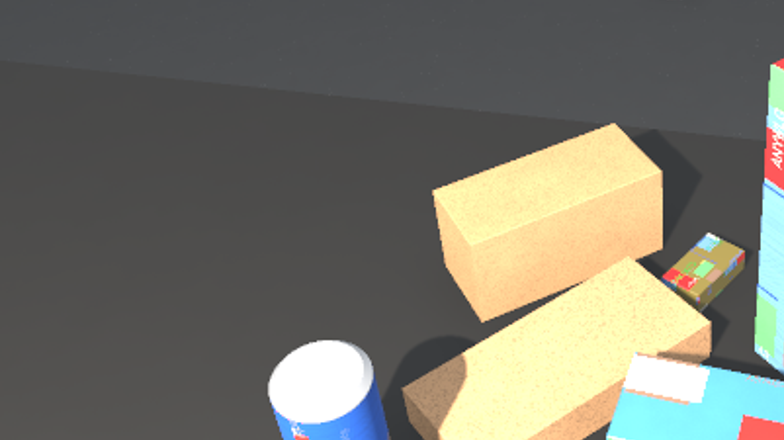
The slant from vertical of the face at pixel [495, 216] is 90 degrees.
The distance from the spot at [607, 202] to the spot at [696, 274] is 7.7cm.
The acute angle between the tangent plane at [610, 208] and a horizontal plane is 90 degrees.
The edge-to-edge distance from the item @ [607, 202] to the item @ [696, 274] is 2.6cm.
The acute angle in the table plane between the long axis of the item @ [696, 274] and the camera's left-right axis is 43 degrees.
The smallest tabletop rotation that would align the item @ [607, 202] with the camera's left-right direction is 21 degrees.
